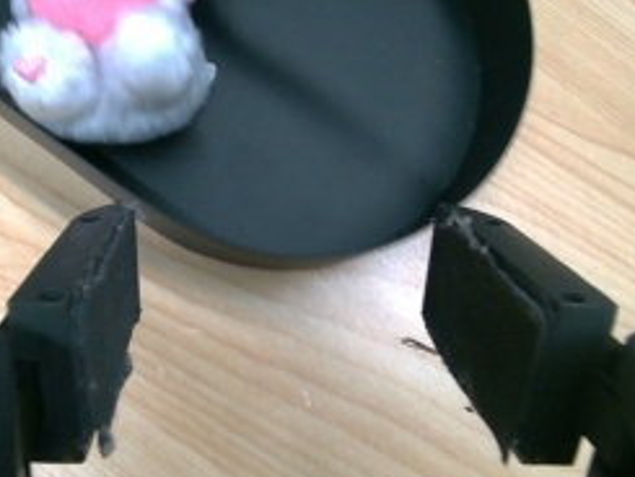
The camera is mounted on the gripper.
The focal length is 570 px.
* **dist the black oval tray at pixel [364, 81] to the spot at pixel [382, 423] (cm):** 11.5
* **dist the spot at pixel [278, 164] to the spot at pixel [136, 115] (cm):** 5.4
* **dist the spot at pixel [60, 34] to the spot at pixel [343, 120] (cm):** 9.7
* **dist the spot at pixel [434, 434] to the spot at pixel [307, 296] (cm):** 6.0
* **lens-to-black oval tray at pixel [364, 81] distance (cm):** 20.1
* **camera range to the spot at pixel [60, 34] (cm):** 13.3
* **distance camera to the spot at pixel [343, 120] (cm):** 19.6
